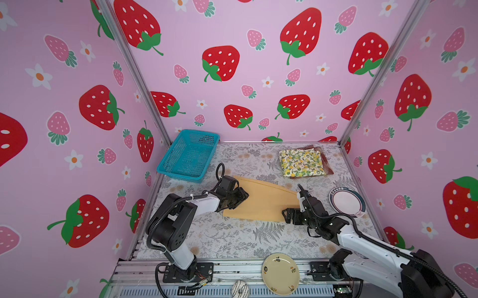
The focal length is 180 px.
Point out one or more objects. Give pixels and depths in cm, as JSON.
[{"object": "red plaid skirt", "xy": [328, 170], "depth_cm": 107.6}, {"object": "teal plastic basket", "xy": [188, 158], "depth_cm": 115.8}, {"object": "cream plate", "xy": [280, 273], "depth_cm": 75.0}]
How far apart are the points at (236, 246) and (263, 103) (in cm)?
77.2
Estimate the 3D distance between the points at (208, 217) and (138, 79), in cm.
76.7
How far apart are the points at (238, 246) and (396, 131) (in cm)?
89.3
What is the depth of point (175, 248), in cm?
47.8
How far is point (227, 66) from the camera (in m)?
0.89
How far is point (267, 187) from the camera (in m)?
1.01
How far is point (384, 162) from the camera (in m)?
0.89
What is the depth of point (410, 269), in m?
0.42
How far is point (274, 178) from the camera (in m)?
1.06
